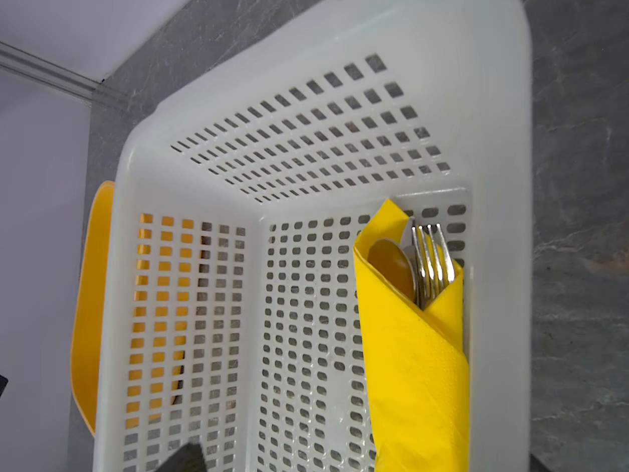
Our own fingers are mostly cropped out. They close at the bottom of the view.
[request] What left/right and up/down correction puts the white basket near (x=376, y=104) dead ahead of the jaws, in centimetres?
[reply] 1.4 right, 8.1 up
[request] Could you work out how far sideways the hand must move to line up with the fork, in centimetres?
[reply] 4.9 right
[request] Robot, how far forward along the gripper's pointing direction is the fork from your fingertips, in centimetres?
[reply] 10.9
